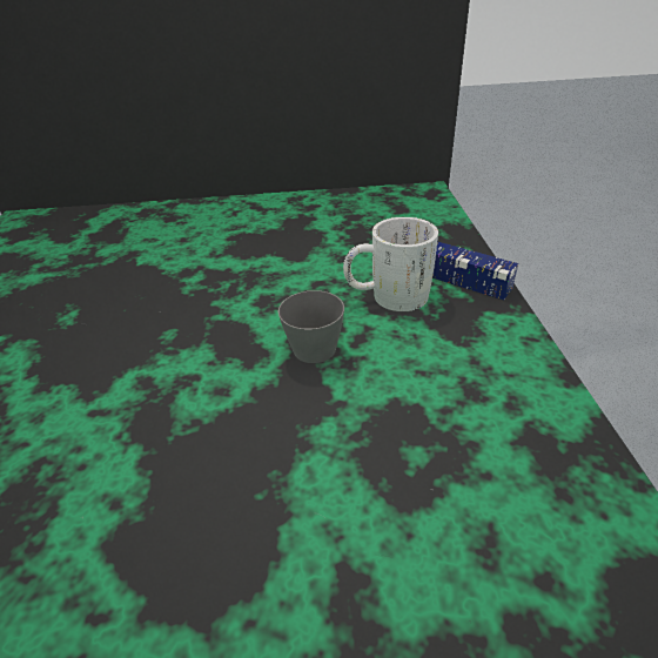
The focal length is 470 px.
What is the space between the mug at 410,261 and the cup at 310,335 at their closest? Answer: 0.06 m
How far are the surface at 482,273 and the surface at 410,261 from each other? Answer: 0.12 m
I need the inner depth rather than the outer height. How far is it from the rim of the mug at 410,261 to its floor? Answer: 0.09 m
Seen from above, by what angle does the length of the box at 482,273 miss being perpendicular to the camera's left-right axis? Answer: 52°
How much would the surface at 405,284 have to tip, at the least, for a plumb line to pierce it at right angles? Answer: 87°
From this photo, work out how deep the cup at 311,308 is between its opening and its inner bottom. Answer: 0.06 m
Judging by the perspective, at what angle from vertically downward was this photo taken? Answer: 52°
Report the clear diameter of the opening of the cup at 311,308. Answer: 0.07 m
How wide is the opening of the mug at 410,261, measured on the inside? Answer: 0.07 m
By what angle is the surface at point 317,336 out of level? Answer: 80°
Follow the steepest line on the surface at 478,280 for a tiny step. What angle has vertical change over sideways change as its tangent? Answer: 90°
